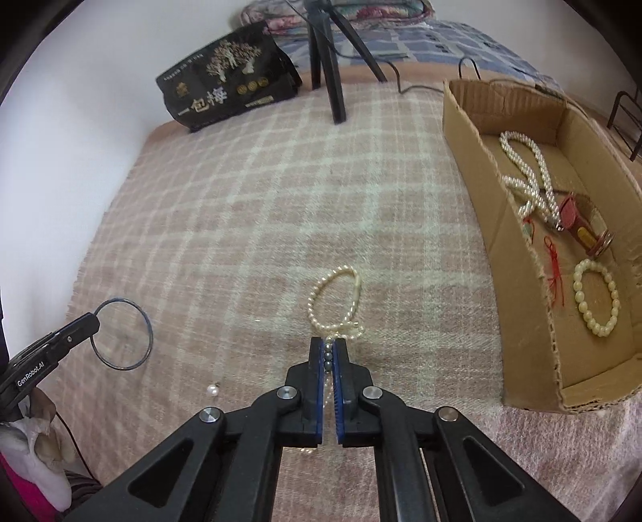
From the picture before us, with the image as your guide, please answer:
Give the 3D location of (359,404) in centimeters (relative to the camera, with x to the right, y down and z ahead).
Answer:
(1.2, 4.1, 7.4)

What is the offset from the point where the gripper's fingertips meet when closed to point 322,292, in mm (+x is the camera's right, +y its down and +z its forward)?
(-2, -27, 37)

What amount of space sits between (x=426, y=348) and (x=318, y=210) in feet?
0.433

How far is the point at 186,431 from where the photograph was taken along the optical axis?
0.053 metres

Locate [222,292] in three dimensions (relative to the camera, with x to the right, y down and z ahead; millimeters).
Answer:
(-81, 11, 189)

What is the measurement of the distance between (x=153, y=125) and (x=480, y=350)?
75.1 centimetres

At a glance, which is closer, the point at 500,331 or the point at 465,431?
the point at 465,431

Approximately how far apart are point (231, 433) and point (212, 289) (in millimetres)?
154

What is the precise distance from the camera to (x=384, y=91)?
0.259 meters

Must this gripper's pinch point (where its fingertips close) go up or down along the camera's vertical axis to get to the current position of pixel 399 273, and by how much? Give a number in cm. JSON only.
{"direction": "up", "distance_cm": 4.0}

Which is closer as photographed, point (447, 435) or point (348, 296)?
point (447, 435)

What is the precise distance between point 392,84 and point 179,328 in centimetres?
40.3

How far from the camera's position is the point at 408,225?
16.9 cm

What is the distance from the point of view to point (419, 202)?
0.174 meters

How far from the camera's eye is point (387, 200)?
0.182m

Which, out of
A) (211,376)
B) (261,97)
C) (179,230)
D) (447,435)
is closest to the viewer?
(447,435)

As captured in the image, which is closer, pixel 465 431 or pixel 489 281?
pixel 465 431

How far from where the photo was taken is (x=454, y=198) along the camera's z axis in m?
0.167

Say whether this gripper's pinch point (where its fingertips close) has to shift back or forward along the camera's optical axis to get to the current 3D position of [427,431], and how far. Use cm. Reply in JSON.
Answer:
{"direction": "back", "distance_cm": 6.9}

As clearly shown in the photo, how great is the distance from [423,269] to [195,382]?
188 mm

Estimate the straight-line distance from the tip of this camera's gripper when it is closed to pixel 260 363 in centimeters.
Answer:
5.6

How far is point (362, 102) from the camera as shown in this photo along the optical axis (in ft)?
0.838

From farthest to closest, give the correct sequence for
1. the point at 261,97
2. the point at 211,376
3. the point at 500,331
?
the point at 261,97 → the point at 211,376 → the point at 500,331

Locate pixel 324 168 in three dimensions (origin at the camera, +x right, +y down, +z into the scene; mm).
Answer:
(1, -103, 216)

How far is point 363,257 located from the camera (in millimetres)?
168

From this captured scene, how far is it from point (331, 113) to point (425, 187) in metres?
0.173

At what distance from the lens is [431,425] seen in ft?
0.203
